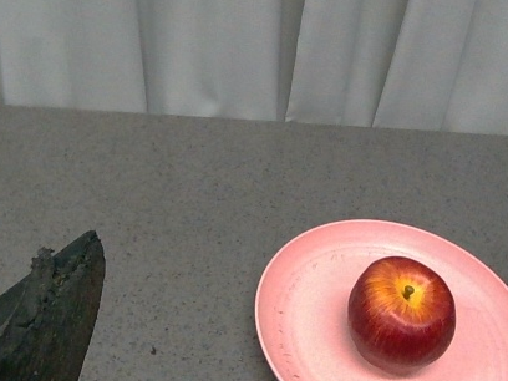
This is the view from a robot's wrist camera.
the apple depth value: 0.349 metres.
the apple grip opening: 0.076 metres.
